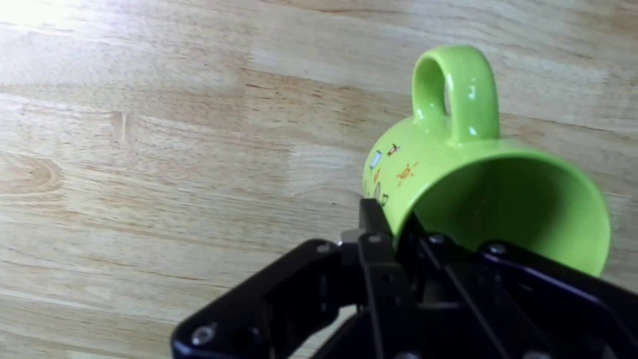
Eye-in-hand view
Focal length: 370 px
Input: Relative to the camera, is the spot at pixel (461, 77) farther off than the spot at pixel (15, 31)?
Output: No.
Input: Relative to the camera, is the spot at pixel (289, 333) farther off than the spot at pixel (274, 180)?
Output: No.
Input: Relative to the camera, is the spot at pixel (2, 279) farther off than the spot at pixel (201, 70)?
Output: Yes.
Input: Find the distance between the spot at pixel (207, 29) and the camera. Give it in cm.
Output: 28.5
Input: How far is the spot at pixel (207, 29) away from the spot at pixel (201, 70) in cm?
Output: 3.1
